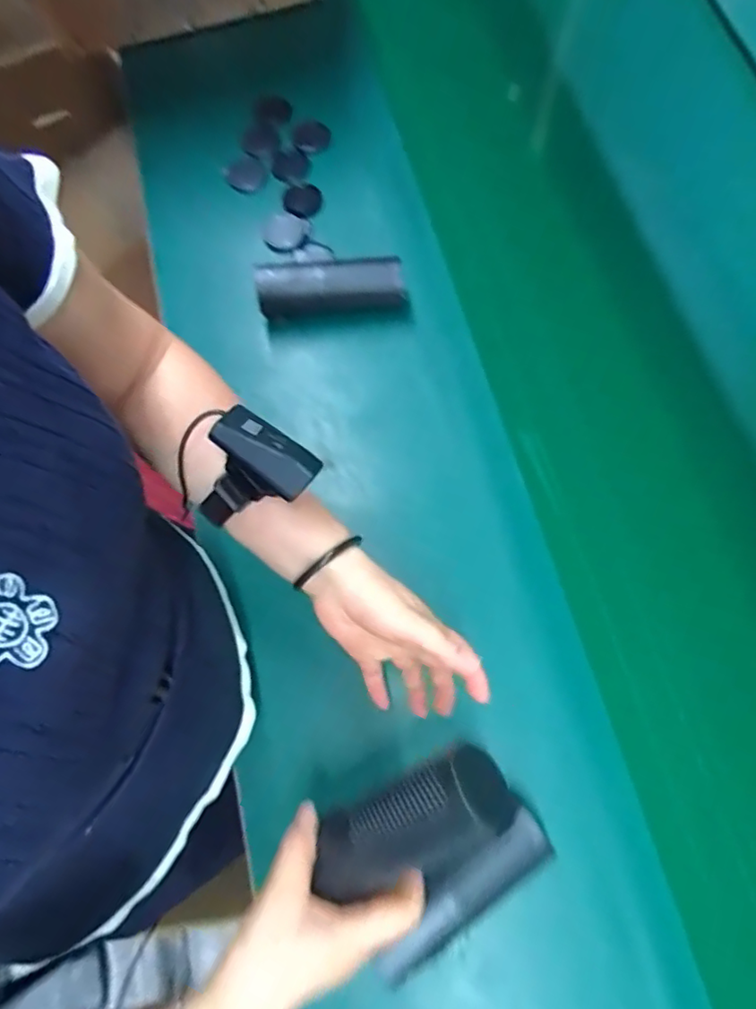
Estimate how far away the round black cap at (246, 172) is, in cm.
75.9
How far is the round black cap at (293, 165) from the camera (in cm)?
75.2
